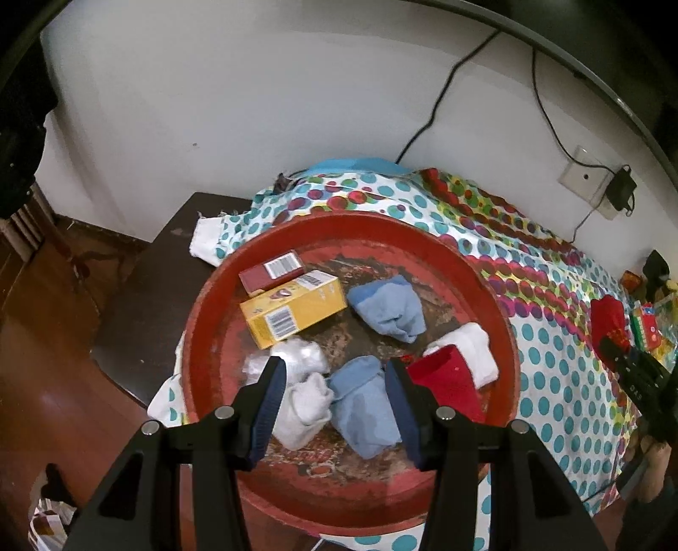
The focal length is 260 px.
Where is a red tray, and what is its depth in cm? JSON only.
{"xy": [316, 488], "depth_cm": 17.8}
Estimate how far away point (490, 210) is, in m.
0.387
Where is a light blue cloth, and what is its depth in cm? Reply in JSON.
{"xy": [361, 410], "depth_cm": 18.6}
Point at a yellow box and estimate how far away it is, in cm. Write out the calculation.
Location: (288, 308)
Endpoints: (249, 327), (340, 285)
Span in pixels = sqrt((340 - 249)^2 + (327 - 285)^2) = 100 px
Real span: about 8.6 cm
Distance = focal length * real span / span in pixels = 260 * 8.6 / 100 = 22.4 cm
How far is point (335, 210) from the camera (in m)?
0.298
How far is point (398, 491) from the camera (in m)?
0.179
